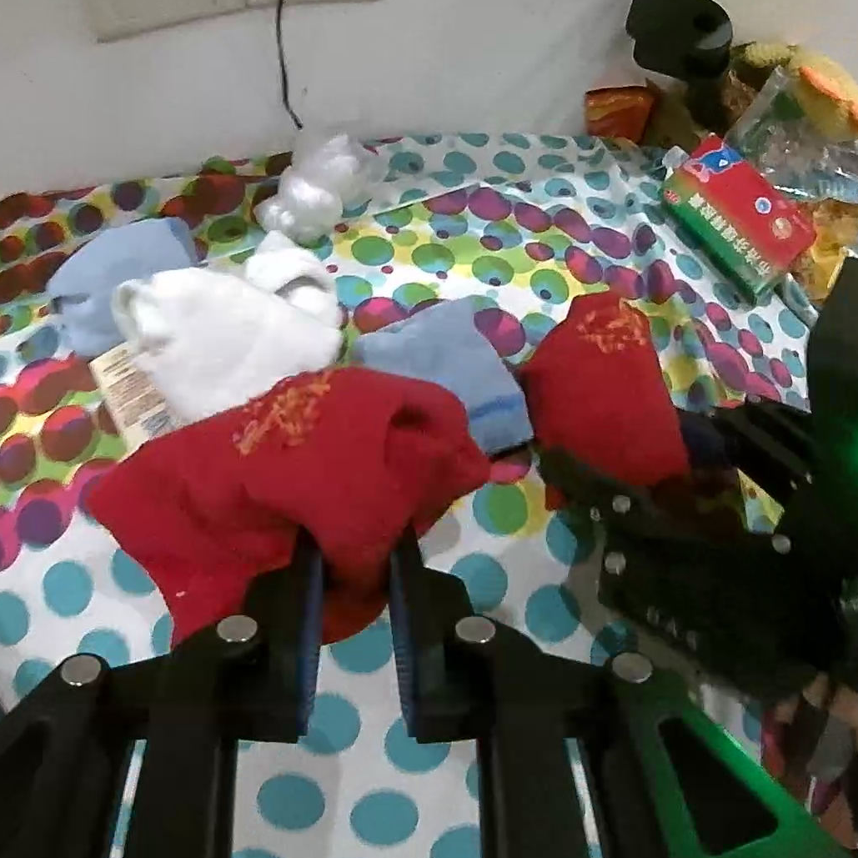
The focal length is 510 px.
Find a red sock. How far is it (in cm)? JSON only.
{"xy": [351, 454], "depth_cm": 10.6}
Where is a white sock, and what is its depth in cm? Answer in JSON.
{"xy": [212, 338], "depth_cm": 16.7}
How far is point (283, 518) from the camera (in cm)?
11.1
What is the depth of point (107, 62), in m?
0.216
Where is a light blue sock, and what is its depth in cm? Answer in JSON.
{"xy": [439, 345], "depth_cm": 19.4}
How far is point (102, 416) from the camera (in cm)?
21.5
